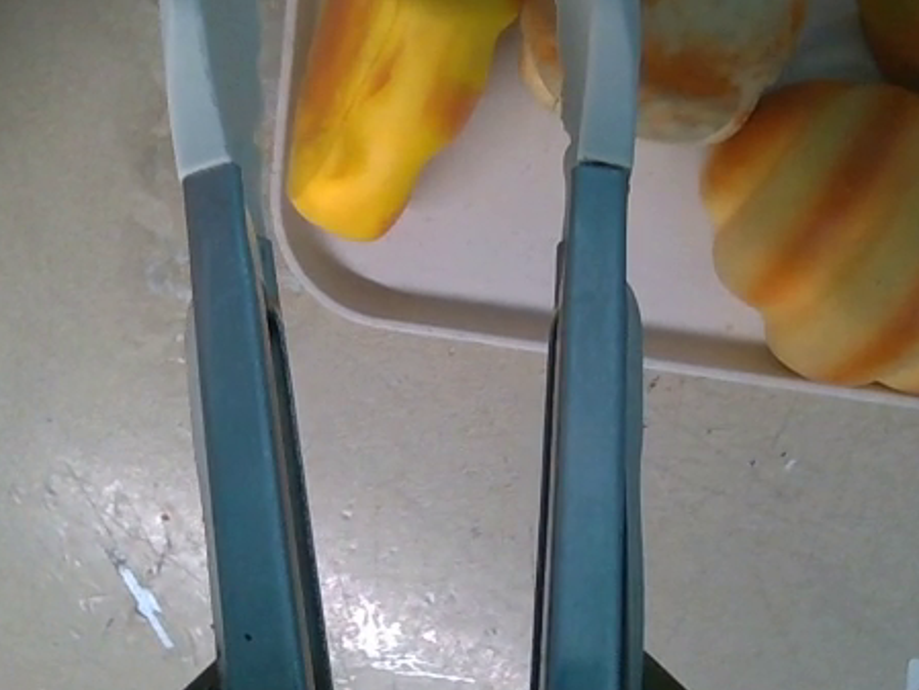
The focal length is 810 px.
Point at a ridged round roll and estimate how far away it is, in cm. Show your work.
Pixel: (895, 226)
Opposite edges: (888, 87), (888, 385)
Span in pixels = 385 - 87 = 298 px
Actual span ≈ 6.7 cm
Distance = focal length × actual span / span in pixels = 810 × 6.7 / 298 = 18.2 cm
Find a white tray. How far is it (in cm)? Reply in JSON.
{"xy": [463, 269], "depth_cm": 22.7}
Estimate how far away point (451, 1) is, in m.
0.17
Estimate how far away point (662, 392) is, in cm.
22.9
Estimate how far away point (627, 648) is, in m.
0.08
